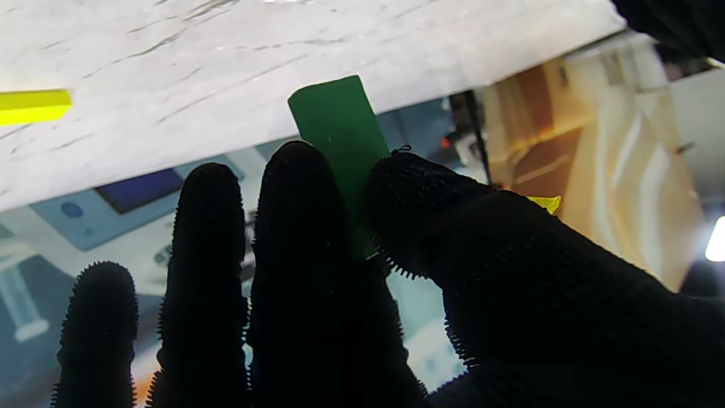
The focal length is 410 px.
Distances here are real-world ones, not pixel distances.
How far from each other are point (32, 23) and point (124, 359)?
10.3 centimetres

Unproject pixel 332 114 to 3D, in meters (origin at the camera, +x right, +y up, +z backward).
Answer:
(-0.007, 0.020, -0.096)

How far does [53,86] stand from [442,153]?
928 millimetres

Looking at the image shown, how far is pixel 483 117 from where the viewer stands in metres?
1.204

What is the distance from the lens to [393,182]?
3.40 inches

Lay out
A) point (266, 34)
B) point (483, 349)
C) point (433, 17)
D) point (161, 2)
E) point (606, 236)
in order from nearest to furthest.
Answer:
point (483, 349) < point (161, 2) < point (266, 34) < point (433, 17) < point (606, 236)

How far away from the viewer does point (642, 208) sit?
6.085 feet

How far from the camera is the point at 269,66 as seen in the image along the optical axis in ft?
0.785

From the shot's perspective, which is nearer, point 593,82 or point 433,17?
point 433,17

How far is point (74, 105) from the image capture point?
0.184 metres

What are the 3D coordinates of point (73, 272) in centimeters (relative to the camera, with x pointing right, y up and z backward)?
(-39.5, -9.3, -51.1)

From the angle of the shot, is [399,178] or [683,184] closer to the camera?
[399,178]

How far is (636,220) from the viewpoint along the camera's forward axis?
181.6cm

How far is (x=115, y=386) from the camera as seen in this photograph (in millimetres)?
100

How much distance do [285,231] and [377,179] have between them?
24 millimetres

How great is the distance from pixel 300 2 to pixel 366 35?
0.268 ft

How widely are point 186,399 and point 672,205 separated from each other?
242.4cm

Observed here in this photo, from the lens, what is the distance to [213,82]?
23.1cm

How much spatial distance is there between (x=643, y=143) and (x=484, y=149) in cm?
113.7

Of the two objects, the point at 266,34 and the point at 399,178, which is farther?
the point at 266,34

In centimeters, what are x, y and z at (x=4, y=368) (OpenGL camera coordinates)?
(-43.8, -20.1, -43.6)

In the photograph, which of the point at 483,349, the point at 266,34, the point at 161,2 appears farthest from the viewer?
the point at 266,34

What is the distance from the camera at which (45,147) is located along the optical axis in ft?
0.754
